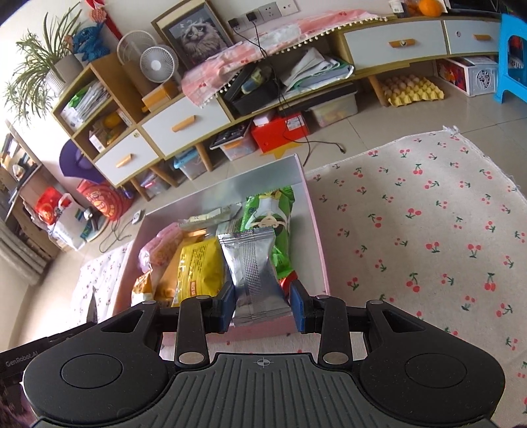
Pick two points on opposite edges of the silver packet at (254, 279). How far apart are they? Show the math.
Real size: about 4.9 cm
Opposite edges: (245, 230), (262, 320)
Apparent size = sqrt((262 - 245)^2 + (320 - 230)^2) = 92 px
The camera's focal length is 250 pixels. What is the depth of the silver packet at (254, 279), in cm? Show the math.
Distance = focal length * real size / apparent size = 250 * 4.9 / 92 = 13.3 cm
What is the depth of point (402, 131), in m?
0.77
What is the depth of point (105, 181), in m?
1.23
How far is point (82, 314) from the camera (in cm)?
35.8
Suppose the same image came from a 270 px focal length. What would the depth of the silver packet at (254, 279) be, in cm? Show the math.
Distance = focal length * real size / apparent size = 270 * 4.9 / 92 = 14.4 cm
